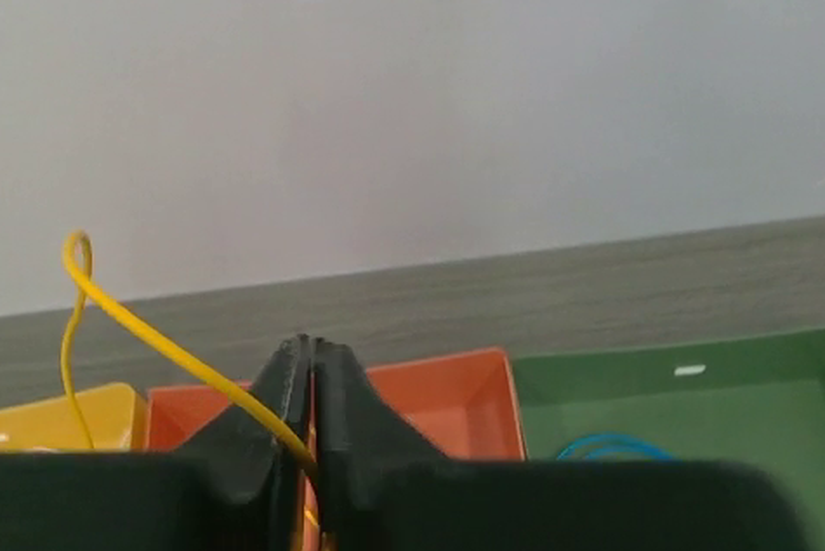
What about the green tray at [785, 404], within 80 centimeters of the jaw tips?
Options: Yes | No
Yes
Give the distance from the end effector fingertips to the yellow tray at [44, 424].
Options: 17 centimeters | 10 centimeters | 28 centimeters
28 centimeters
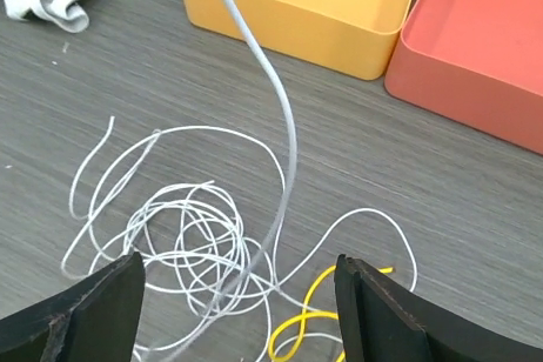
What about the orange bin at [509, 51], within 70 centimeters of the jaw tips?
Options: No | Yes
Yes
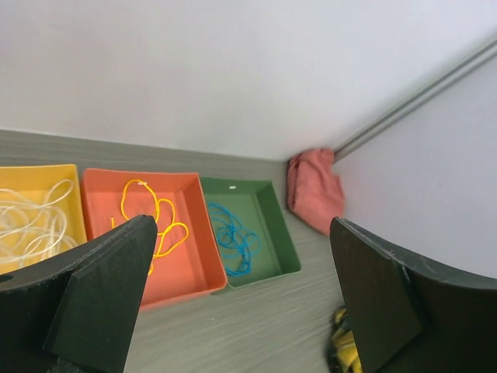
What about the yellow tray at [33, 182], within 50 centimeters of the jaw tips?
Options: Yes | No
Yes
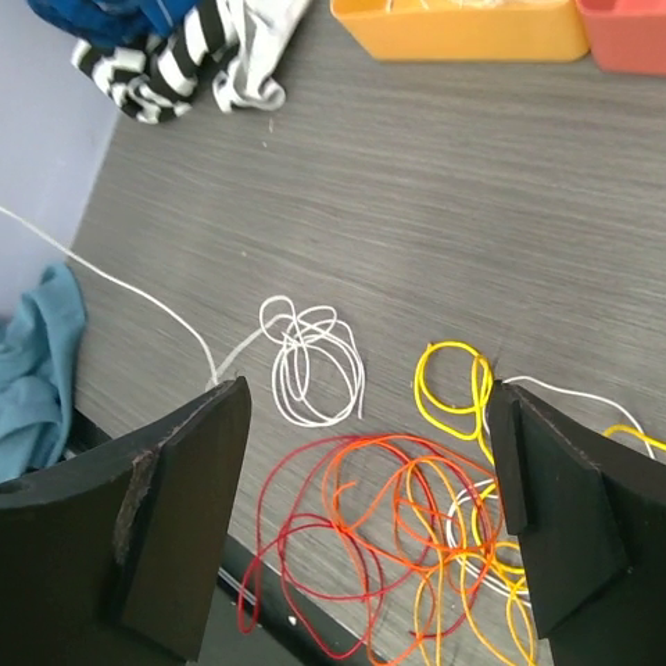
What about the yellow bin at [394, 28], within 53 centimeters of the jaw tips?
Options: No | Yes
Yes
